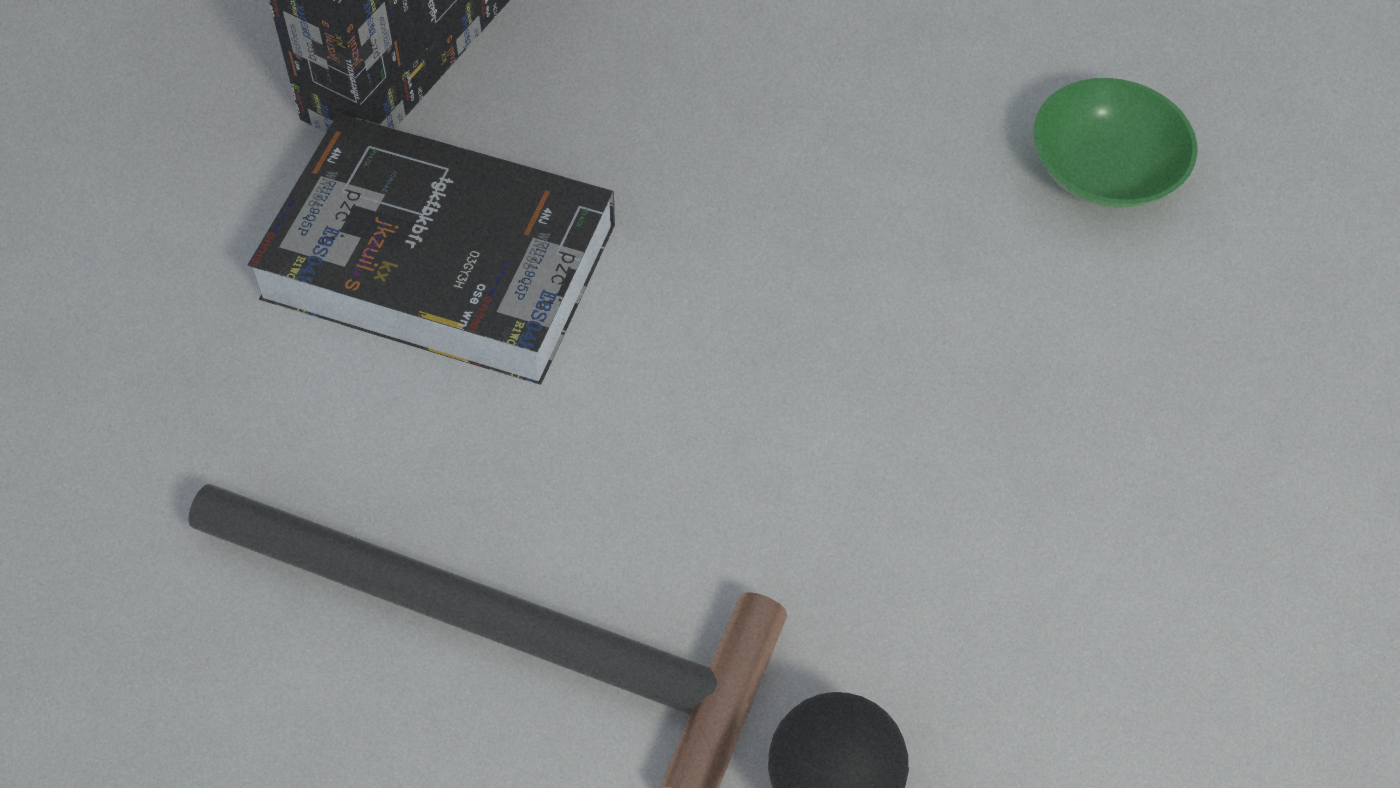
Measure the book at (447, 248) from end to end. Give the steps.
True size ≈ 17.8 cm
Endpoints: (286, 200), (584, 290)
Apparent size = sqrt((584 - 286)^2 + (290 - 200)^2) = 311 px
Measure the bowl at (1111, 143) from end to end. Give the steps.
True size ≈ 9.6 cm
Endpoints: (1035, 143), (1196, 143)
Apparent size = 1196 - 1035 = 161 px
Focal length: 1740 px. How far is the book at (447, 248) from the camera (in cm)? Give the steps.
Distance from the camera = focal length * true size / apparent size = 1740 * 17.8 / 311 = 99.6 cm
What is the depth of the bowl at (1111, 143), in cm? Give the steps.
Distance from the camera = focal length * true size / apparent size = 1740 * 9.6 / 161 = 103.8 cm
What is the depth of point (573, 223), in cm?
99.6
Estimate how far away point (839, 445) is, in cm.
96.1
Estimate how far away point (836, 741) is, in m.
0.800
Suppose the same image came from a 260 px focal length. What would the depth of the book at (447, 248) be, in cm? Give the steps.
Distance from the camera = focal length * true size / apparent size = 260 * 17.8 / 311 = 14.9 cm
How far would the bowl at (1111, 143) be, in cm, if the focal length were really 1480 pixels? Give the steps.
Distance from the camera = focal length * true size / apparent size = 1480 * 9.6 / 161 = 88.2 cm
